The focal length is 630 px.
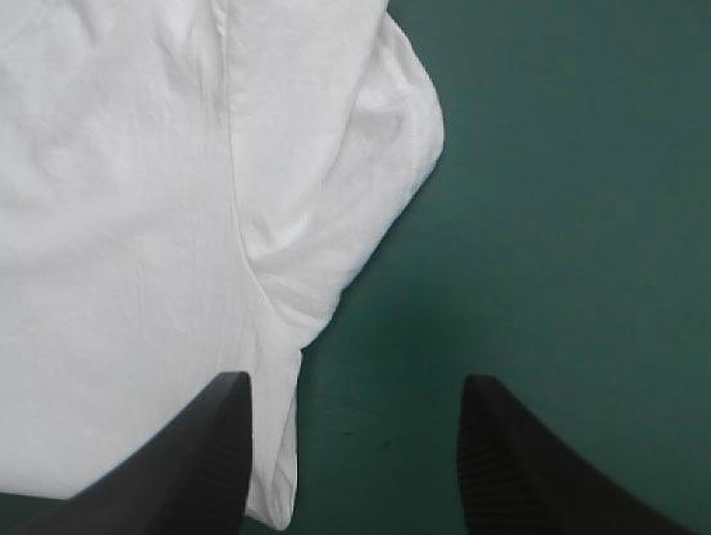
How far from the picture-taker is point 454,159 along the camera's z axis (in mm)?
309

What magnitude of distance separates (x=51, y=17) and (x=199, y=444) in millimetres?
307

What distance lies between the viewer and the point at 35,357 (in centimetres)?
31.9

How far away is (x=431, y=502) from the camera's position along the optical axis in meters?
0.304

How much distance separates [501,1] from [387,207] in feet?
0.380

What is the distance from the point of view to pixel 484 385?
0.372ft

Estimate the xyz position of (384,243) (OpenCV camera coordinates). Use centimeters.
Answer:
(1.4, -1.2, 31.1)

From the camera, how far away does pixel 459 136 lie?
30.9 cm

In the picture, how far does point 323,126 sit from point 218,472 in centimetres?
22.8

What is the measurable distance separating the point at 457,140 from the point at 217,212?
12.3 centimetres

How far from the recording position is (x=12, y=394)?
1.048 ft

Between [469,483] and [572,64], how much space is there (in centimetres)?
25.0

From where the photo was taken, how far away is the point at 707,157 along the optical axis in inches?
11.75

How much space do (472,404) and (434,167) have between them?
21.4cm

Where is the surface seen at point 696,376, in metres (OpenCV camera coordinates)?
(0.156, 0.050, 0.296)

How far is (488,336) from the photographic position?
305 mm

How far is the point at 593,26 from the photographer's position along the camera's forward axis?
305mm

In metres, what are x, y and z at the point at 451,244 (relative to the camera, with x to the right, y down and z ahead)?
(0.047, -0.011, 0.308)
